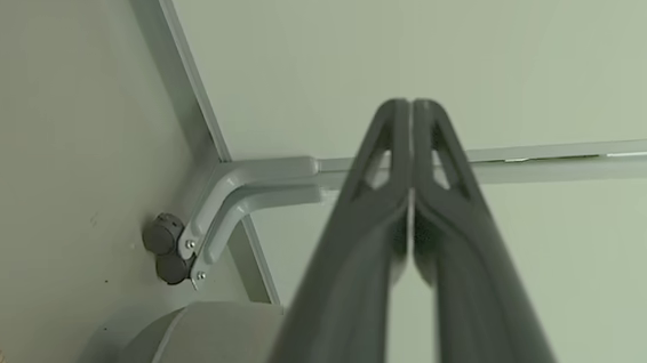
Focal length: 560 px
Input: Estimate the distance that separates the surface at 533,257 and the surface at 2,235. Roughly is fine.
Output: Approx. 34 inches
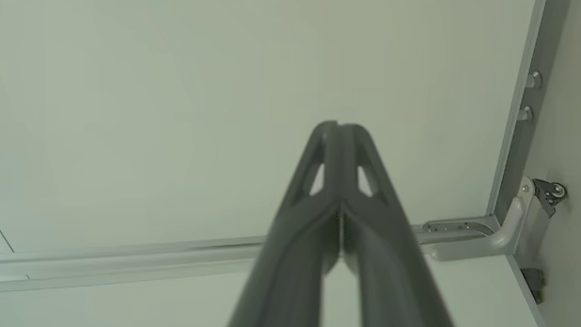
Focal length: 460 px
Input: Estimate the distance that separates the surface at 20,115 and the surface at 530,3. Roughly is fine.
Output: Approx. 39 inches
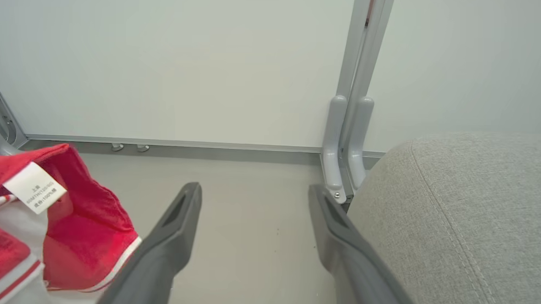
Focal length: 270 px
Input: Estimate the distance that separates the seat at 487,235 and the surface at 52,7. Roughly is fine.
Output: Approx. 34 inches
